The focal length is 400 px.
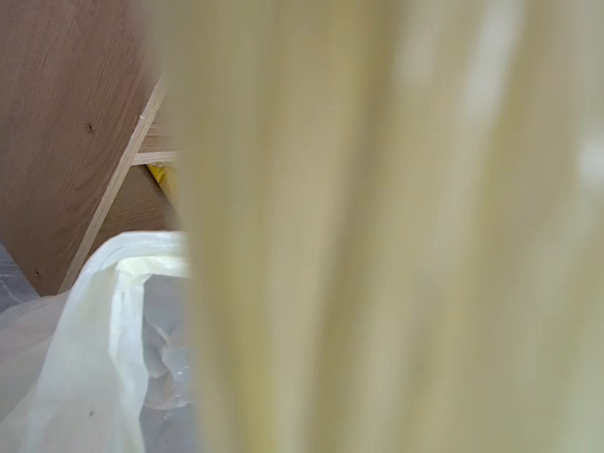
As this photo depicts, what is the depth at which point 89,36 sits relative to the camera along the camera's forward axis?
0.970ft

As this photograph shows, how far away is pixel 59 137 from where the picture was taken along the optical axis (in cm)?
33.3

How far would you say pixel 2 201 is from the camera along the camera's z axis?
390 millimetres

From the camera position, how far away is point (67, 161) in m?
0.334

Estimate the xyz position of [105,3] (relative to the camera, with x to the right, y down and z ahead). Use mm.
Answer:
(-130, -140, 282)

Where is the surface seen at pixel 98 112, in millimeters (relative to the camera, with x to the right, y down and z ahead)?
(-144, -77, 306)

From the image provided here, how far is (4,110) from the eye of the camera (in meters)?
0.361

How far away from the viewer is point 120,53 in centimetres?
28.4

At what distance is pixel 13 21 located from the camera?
0.332 metres

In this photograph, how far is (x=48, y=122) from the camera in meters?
0.336

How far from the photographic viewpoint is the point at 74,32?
0.989 feet

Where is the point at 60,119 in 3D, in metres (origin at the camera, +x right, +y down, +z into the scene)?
(-0.182, -0.077, 0.328)
